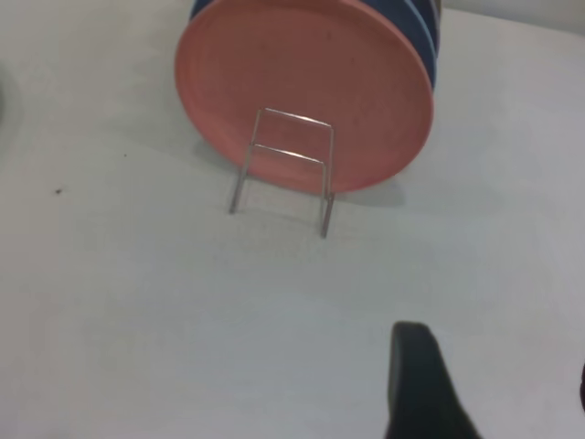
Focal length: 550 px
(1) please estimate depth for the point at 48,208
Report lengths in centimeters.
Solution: 48.7
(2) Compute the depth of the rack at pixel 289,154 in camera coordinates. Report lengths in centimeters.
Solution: 50.6
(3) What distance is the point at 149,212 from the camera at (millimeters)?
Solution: 494
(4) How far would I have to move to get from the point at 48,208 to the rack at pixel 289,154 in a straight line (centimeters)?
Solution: 21.6
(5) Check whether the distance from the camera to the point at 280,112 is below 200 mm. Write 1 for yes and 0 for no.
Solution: 0
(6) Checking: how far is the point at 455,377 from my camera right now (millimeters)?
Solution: 443
